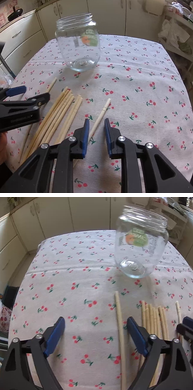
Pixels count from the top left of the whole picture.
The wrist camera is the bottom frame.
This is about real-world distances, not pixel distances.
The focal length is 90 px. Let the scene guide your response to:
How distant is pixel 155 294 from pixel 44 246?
0.33m

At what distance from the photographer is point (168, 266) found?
17.8 cm

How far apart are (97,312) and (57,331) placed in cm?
6.3

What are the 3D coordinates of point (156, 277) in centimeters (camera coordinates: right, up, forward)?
(12.5, 3.3, 15.9)

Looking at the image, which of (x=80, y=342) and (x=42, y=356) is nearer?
(x=42, y=356)

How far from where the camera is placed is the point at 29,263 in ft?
2.89

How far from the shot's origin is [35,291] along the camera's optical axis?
0.15 m

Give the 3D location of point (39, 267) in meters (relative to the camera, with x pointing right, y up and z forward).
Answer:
(-0.138, 0.062, 0.183)

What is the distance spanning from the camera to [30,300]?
13.9cm

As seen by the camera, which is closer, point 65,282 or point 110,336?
point 110,336

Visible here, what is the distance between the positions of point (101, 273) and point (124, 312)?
0.08 metres

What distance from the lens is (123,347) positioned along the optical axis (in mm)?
102

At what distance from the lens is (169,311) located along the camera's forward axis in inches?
4.78

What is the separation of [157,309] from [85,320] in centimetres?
11.6

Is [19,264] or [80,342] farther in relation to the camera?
[19,264]

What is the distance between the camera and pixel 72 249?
0.21 metres

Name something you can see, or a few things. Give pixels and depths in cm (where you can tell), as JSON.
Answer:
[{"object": "cherry-print tablecloth", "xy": [81, 271], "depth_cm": 17.0}, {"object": "empty glass jar", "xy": [140, 246]}]

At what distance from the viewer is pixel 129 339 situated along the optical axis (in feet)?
0.35
